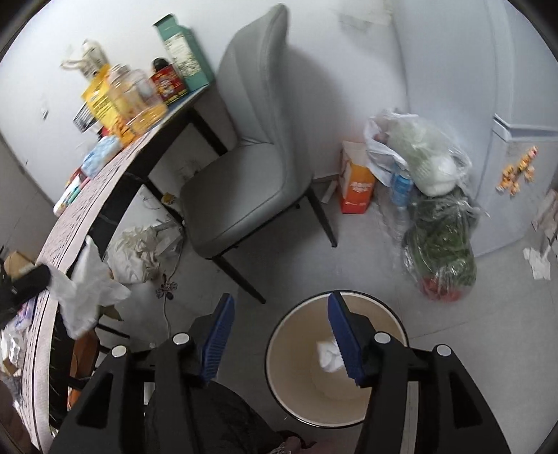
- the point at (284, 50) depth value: 37.1 cm.
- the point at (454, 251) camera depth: 50.0 cm.
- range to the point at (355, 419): 22.6 cm.
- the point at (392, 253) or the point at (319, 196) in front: The point at (392, 253).
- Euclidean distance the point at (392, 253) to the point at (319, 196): 47.1 cm.
